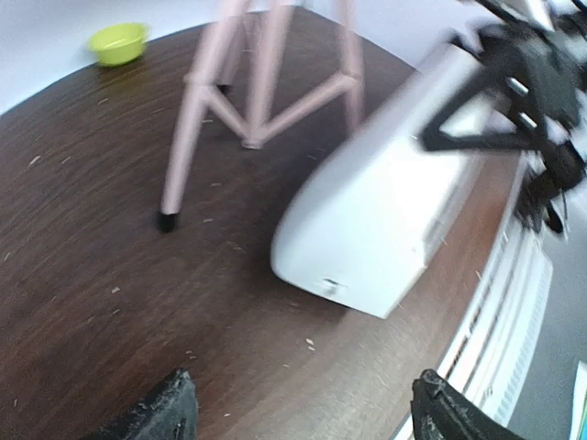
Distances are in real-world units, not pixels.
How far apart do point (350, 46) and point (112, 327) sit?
33.4 cm

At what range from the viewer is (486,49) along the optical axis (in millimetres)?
147

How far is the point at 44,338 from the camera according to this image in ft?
0.690

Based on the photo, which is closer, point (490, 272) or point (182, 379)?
point (182, 379)

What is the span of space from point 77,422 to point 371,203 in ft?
0.996

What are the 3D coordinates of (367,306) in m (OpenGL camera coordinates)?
(0.052, -0.062, -0.238)

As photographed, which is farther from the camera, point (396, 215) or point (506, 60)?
point (396, 215)

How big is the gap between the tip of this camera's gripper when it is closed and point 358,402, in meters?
0.200

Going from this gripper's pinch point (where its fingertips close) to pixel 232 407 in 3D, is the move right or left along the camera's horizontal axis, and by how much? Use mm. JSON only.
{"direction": "left", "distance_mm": 60}

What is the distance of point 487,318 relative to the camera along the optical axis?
1.078ft

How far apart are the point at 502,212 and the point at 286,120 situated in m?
0.383

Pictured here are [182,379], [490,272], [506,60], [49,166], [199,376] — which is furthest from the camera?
[490,272]

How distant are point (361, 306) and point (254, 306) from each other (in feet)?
0.336

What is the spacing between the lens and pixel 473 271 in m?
0.362

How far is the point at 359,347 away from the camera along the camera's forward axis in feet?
0.925

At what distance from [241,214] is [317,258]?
0.454 ft

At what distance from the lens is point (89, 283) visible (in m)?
0.250

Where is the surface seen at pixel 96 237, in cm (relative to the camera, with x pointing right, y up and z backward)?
(-21.5, -0.9, -27.5)

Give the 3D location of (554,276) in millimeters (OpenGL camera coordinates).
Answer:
(425, -80, -396)

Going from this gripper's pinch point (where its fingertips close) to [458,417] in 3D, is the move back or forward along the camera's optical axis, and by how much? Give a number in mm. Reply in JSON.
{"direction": "back", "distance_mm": 31}

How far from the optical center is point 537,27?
4.80 inches

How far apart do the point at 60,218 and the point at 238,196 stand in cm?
21.1

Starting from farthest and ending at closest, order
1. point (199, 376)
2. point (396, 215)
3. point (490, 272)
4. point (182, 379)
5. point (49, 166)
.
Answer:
point (490, 272)
point (49, 166)
point (199, 376)
point (396, 215)
point (182, 379)

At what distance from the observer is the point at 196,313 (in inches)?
10.42

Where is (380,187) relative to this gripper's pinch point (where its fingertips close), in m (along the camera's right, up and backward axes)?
(0.047, 0.078, -0.092)

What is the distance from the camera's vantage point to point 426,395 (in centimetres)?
8.3

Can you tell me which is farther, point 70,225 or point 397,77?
point 397,77
